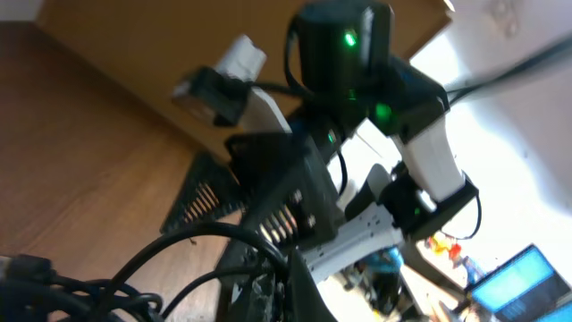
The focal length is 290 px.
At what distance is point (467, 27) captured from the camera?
230.4 centimetres

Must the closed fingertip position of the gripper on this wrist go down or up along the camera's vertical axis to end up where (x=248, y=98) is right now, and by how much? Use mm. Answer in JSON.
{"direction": "up", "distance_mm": 78}

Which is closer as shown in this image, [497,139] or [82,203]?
[82,203]

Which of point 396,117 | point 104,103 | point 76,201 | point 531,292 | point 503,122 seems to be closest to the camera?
point 396,117

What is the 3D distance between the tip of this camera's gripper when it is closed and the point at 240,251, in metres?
0.074

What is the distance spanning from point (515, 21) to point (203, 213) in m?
2.986

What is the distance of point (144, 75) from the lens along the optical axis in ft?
2.850

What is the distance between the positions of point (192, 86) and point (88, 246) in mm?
417

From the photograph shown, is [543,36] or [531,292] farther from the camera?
[543,36]

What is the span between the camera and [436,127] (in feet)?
1.006

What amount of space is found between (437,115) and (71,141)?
25.94 inches

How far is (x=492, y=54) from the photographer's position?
236.8 cm

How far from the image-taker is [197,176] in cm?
24.5

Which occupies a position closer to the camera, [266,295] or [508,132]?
[266,295]

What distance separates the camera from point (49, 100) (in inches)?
24.50

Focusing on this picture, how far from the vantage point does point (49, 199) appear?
1.533ft

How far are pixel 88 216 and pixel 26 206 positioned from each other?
0.084 m

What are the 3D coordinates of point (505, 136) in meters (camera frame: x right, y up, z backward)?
(2.008, 0.231, -2.636)

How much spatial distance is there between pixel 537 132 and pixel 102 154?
10.942ft

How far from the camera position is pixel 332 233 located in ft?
0.611

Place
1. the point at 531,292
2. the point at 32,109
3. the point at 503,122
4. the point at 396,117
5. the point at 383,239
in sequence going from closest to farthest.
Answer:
the point at 396,117 < the point at 383,239 < the point at 32,109 < the point at 531,292 < the point at 503,122

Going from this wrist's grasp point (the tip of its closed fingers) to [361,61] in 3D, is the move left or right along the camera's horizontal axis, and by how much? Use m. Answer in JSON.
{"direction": "right", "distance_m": 0.060}

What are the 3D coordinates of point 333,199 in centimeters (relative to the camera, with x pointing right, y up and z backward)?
(3.1, -2.5, -19.3)

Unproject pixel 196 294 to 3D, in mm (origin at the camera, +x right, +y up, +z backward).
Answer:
(-168, -247, -536)

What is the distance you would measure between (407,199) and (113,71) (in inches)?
34.68

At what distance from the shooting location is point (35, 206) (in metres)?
0.445

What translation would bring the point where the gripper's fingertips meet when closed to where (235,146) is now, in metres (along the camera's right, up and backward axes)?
(-0.042, 0.047, -0.152)
